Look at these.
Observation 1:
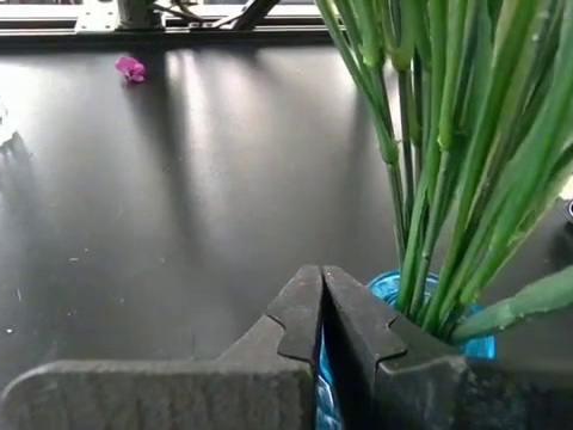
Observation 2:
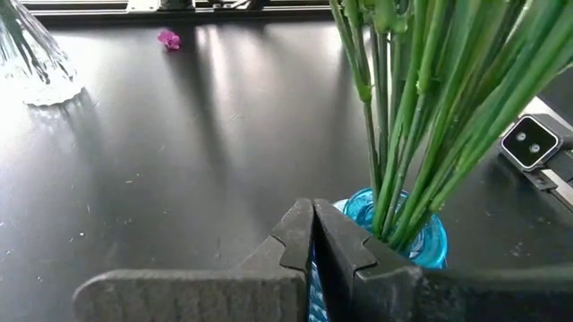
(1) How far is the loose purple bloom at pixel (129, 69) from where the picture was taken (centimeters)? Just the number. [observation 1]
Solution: 45.2
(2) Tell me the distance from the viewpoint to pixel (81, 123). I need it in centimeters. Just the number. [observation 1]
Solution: 39.2
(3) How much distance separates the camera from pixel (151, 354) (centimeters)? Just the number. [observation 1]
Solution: 22.5
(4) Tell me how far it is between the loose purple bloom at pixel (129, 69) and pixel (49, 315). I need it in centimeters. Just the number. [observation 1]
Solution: 31.8
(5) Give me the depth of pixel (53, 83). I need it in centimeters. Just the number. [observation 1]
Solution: 44.6
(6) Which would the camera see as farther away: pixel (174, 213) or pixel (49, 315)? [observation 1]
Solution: pixel (174, 213)
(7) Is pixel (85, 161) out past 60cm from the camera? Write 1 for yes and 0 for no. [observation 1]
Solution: 0
